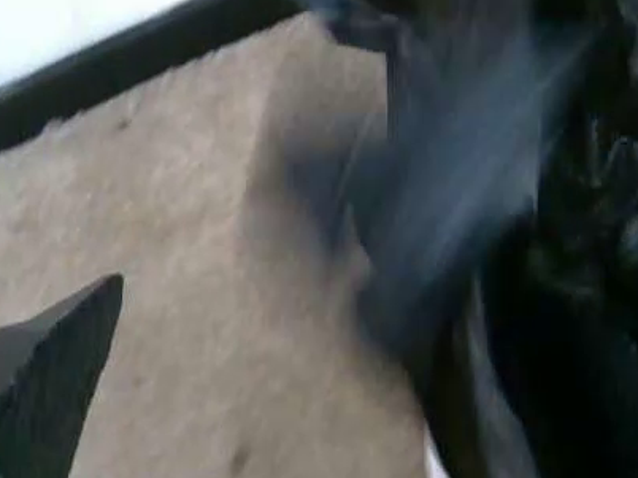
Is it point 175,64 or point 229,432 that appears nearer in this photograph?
point 229,432

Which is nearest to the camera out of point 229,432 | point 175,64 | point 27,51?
point 229,432

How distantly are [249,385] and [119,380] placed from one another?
11.2 centimetres

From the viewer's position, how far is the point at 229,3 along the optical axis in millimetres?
517

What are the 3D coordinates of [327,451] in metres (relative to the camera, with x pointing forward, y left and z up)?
(0.391, -0.007, -0.123)

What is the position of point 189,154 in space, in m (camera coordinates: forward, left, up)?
(0.500, 0.126, 0.061)

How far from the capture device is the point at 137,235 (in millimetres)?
469

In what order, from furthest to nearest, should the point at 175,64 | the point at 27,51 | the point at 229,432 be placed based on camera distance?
the point at 175,64
the point at 27,51
the point at 229,432

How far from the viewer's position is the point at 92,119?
0.52m

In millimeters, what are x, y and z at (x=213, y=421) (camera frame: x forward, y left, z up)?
(403, 85, -110)

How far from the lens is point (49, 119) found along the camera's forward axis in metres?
0.51

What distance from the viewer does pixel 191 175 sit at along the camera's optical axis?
49.1cm

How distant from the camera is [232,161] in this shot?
1.624 feet

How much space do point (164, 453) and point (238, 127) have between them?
0.24 meters

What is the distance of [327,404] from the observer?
40.6 centimetres

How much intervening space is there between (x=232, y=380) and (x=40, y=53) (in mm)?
291

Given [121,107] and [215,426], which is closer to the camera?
[215,426]

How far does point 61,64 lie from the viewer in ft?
1.58

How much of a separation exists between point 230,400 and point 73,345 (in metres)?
0.32

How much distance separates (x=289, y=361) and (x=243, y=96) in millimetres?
216

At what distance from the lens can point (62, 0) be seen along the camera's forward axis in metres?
0.45

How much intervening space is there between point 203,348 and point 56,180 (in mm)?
207

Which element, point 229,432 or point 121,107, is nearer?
point 229,432
